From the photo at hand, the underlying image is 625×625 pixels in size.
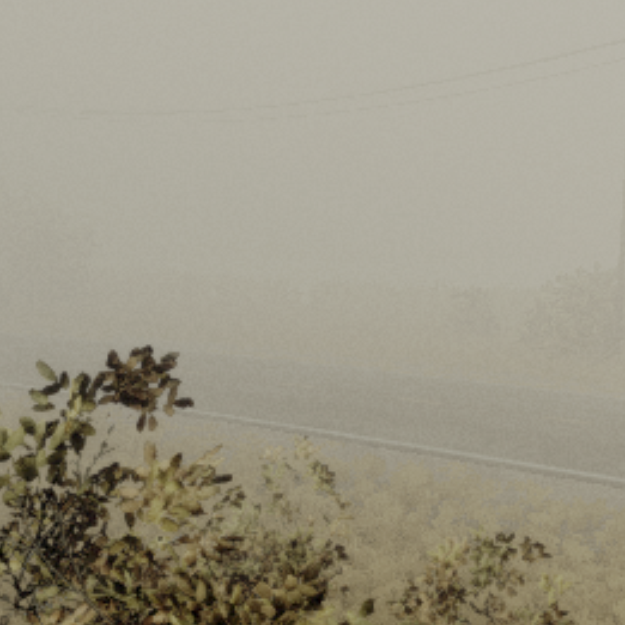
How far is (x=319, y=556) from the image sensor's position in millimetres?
7365

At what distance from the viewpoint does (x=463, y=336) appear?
34.9 metres

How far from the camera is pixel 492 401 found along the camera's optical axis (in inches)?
935

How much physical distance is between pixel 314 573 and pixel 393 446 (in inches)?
667

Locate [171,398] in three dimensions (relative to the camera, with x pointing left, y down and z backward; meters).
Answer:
(0.78, 0.53, -4.72)

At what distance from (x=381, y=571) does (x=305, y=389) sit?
1366 centimetres

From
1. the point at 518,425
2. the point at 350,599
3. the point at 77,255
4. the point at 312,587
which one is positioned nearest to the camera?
the point at 312,587

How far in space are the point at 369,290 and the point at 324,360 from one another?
52.9ft

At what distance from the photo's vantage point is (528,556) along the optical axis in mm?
6046

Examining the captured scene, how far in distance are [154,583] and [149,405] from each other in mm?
2252

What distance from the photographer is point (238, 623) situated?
391 cm

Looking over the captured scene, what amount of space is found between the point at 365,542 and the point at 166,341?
25.1m

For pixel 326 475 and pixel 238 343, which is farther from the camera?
pixel 238 343

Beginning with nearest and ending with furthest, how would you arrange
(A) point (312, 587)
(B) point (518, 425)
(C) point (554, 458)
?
(A) point (312, 587) < (C) point (554, 458) < (B) point (518, 425)

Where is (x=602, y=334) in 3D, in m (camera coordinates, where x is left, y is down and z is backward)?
(-11.64, 0.87, -29.32)

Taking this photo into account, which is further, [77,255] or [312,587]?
[77,255]

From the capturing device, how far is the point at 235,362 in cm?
3195

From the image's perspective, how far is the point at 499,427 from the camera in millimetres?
20972
